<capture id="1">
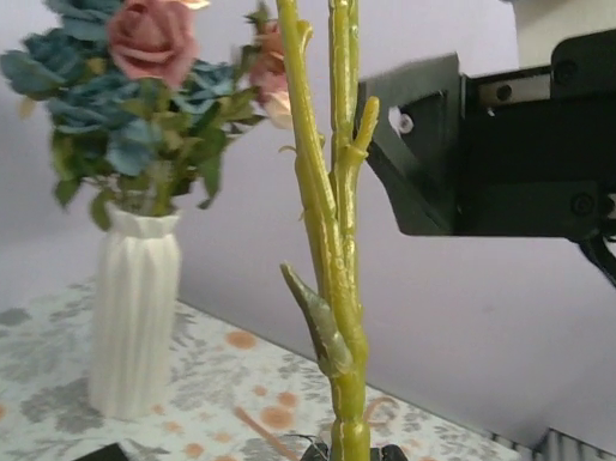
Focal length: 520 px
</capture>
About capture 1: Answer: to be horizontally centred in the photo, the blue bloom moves right.
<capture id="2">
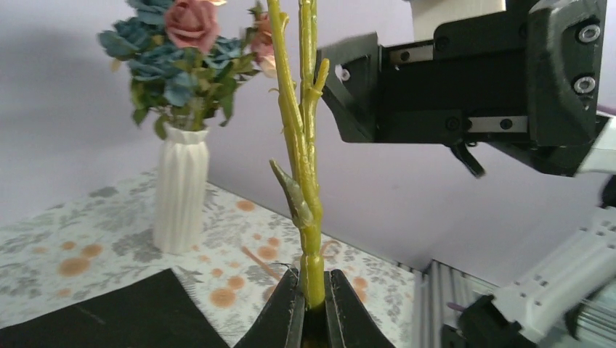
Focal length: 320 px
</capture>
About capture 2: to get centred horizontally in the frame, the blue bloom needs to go right.
